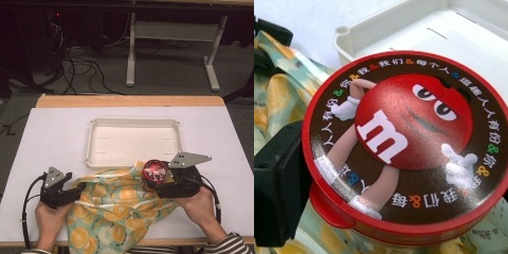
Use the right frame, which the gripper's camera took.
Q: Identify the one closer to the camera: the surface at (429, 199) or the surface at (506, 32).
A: The surface at (429, 199), I think.
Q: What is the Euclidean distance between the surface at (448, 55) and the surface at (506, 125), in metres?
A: 0.245 meters or so.
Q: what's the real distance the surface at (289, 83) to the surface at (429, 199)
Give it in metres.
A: Straight line: 0.193 meters.
